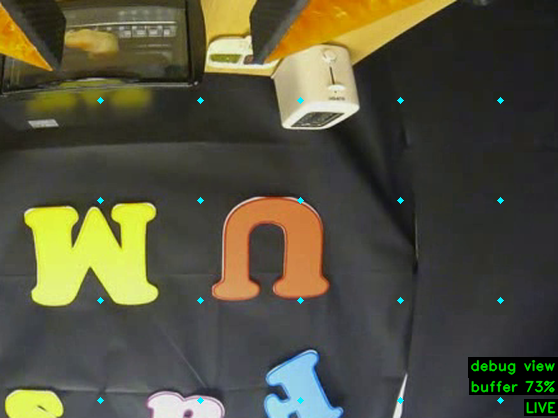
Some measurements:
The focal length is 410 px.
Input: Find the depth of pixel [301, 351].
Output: Its depth is about 108.7cm.
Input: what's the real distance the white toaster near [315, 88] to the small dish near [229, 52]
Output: That's roughly 18.9cm.
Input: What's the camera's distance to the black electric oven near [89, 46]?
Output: Roughly 47.6cm from the viewpoint.
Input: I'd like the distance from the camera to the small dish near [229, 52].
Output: Around 75.1cm.
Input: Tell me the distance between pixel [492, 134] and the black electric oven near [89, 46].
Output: The distance is about 88.5cm.
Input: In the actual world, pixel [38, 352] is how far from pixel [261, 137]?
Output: About 90.8cm, straight-line.
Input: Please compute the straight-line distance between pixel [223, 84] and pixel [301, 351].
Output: About 84.2cm.
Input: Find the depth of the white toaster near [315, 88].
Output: Looks like 73.1cm.
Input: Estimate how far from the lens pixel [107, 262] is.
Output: 95.7cm from the camera.
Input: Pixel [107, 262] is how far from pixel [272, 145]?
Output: ~54.7cm
